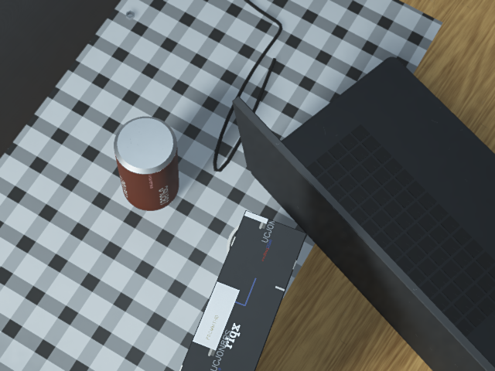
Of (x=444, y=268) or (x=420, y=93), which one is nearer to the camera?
(x=444, y=268)

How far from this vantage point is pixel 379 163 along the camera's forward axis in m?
1.030

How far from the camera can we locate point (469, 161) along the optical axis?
103.7 centimetres

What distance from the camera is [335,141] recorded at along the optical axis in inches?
40.84

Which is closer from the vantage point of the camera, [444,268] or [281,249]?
[281,249]

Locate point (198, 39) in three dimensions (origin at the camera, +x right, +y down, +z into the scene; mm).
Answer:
(-62, -184, 1092)

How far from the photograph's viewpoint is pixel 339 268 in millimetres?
988

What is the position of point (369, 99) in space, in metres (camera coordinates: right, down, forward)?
(0.149, -0.106, 1.060)

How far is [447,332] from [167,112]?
459 mm

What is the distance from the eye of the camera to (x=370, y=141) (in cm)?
103.8

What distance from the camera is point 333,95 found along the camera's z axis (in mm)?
1073

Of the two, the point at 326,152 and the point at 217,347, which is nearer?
the point at 217,347

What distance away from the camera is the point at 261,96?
1.064 meters

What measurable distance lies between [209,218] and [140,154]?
145 mm

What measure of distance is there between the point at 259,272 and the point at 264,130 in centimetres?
16.5

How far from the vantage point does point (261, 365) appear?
3.106 feet

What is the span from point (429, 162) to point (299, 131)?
159 mm
